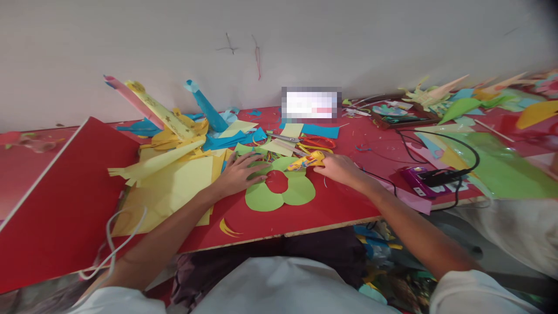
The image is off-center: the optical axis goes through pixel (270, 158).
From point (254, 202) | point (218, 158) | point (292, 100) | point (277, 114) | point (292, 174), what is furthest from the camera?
point (277, 114)

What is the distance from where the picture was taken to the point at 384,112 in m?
0.539

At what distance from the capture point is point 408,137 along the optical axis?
1.613 ft

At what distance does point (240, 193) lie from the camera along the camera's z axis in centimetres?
35.9

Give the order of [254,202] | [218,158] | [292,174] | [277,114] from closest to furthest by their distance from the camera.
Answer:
[254,202] < [292,174] < [218,158] < [277,114]

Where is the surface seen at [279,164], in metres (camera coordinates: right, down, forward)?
(0.025, 0.024, 0.401)

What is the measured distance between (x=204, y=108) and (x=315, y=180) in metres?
0.412

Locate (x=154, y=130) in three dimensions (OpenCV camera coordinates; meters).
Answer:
(-0.419, -0.136, 0.498)

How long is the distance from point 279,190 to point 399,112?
24.45 inches

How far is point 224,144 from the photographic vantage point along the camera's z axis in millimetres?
456

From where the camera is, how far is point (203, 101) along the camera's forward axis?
0.380 meters

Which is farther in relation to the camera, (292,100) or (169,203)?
(292,100)

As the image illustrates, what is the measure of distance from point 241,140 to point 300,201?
0.308 metres

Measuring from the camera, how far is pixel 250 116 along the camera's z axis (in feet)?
1.750

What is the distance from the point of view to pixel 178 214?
27.9 cm

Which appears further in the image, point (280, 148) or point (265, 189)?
point (280, 148)

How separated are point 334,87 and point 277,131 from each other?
29.4cm

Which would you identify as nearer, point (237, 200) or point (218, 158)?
point (237, 200)

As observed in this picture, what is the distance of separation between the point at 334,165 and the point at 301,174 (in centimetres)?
9.5

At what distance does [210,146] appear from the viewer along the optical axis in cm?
44.9

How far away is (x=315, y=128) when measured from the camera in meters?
0.492

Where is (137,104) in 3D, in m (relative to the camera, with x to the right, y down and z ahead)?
(-0.354, -0.193, 0.368)

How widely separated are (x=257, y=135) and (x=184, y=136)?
9.40 inches
